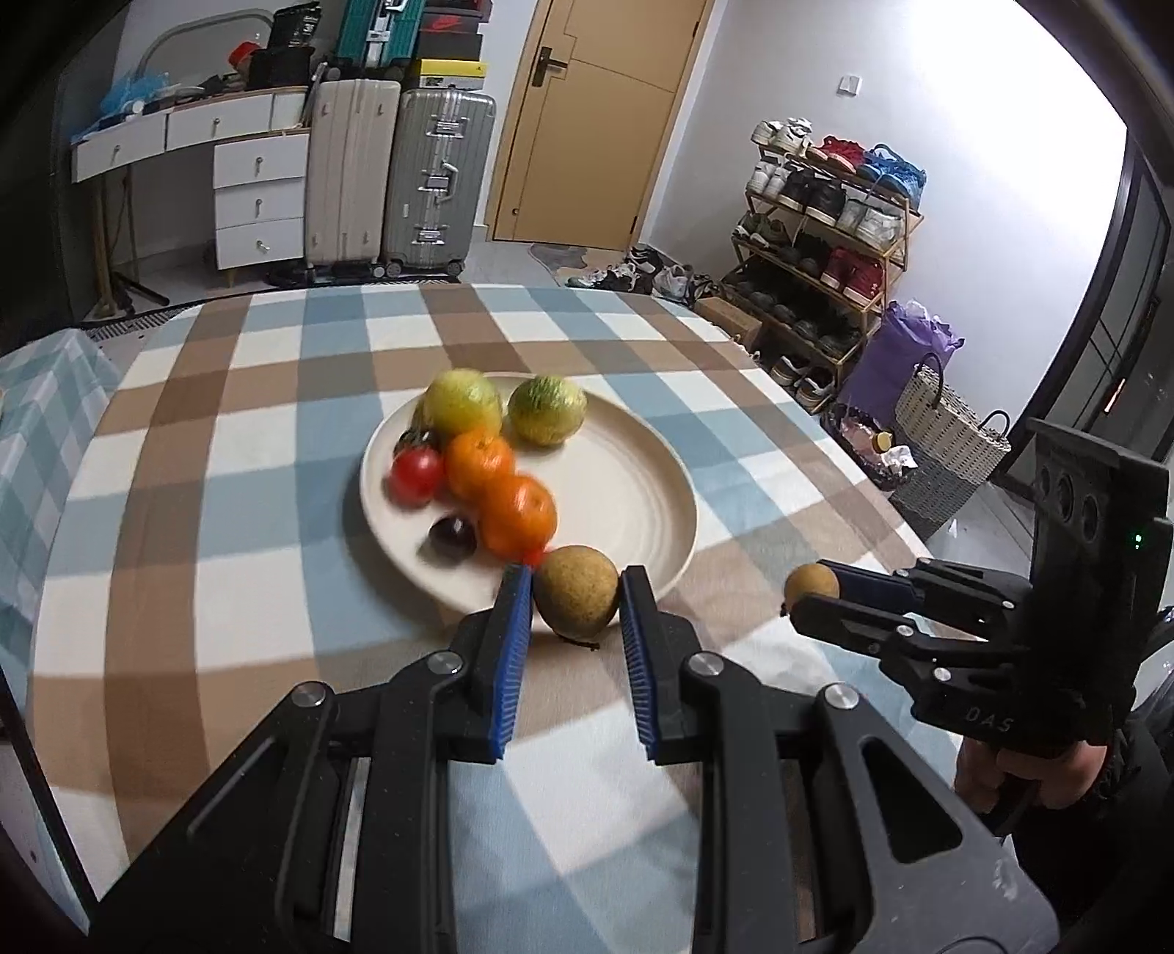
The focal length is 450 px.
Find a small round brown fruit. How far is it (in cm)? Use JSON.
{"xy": [574, 599], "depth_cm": 11.5}
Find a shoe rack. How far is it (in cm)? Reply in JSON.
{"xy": [828, 243], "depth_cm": 140.8}
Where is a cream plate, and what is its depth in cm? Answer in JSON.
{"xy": [637, 485], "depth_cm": 30.6}
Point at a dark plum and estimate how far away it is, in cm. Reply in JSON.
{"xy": [451, 534], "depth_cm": 21.7}
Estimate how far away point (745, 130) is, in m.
1.712
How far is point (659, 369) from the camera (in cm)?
45.6
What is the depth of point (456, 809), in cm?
13.9
